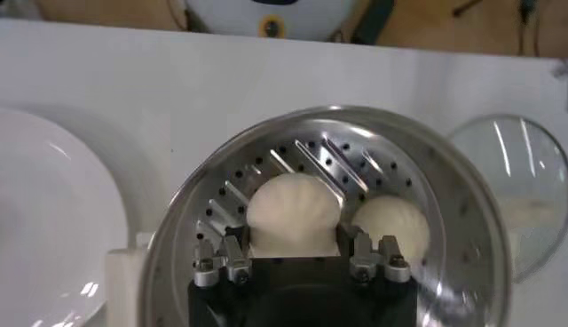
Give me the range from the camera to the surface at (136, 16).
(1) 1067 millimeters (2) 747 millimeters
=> 1
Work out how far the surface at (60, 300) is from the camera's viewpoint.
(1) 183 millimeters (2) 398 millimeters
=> 2
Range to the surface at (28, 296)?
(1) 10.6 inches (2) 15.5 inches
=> 2
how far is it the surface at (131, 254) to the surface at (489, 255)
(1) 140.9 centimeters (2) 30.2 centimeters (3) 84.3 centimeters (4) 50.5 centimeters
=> 2
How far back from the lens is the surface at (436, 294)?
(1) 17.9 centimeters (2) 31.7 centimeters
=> 2
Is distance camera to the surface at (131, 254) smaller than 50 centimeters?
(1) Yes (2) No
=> 1
